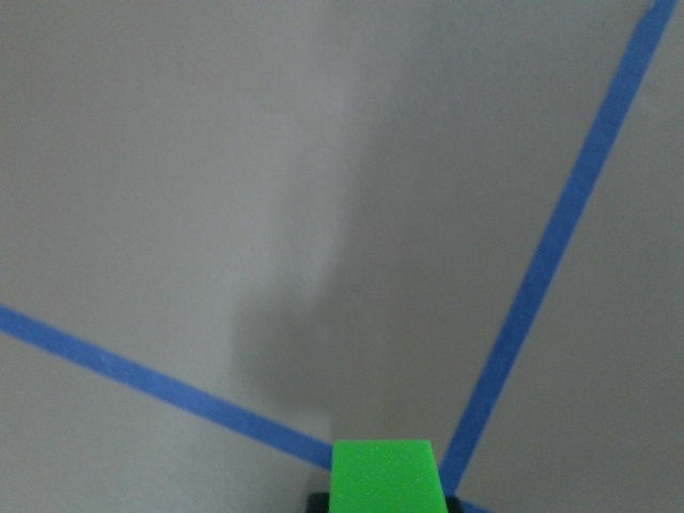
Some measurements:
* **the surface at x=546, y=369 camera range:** 190 millimetres
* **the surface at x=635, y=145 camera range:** 181 millimetres
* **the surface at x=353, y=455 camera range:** 149 millimetres
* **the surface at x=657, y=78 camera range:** 178 millimetres
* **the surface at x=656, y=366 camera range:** 189 millimetres
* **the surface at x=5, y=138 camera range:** 189 millimetres
